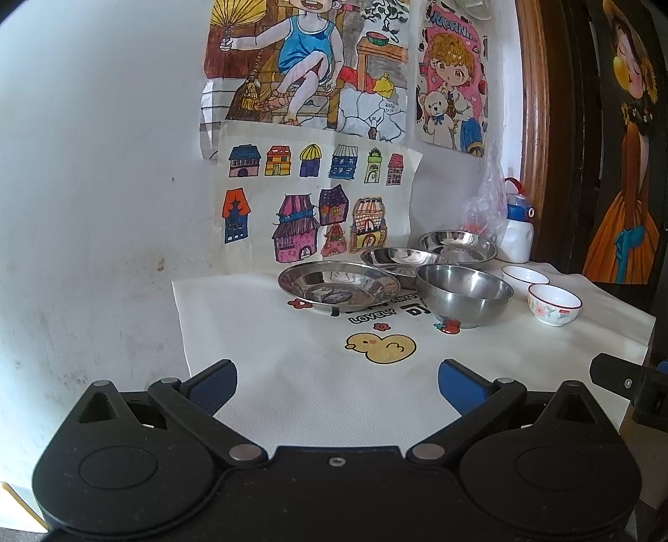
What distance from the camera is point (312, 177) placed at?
483mm

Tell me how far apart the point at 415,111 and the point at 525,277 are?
1.254 feet

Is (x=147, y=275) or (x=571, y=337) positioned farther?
(x=147, y=275)

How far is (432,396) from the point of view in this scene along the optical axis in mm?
242

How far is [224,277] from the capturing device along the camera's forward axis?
1.498ft

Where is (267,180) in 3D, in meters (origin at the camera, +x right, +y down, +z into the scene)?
(-0.105, -0.164, 0.451)

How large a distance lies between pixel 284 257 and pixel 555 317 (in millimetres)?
426

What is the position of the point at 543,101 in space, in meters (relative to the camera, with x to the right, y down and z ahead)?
(0.528, -0.477, 0.559)

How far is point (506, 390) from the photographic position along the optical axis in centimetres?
8.1

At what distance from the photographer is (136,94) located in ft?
0.982

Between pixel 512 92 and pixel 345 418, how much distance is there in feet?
2.916

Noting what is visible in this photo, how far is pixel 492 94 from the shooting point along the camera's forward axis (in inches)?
24.85

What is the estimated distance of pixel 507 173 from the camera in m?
0.726

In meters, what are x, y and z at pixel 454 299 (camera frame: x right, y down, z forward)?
(0.129, 0.013, 0.327)

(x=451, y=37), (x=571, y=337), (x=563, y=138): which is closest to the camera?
(x=571, y=337)

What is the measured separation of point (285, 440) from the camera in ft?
0.625

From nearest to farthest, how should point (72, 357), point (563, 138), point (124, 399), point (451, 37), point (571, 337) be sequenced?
point (124, 399) < point (571, 337) < point (72, 357) < point (451, 37) < point (563, 138)

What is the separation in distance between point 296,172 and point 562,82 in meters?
0.824

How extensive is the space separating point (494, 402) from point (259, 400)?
0.627 feet

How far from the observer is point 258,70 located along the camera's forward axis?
0.373m

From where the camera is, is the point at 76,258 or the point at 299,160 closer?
the point at 76,258

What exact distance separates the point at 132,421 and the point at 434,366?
0.269m

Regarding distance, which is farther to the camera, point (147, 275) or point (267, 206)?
point (267, 206)
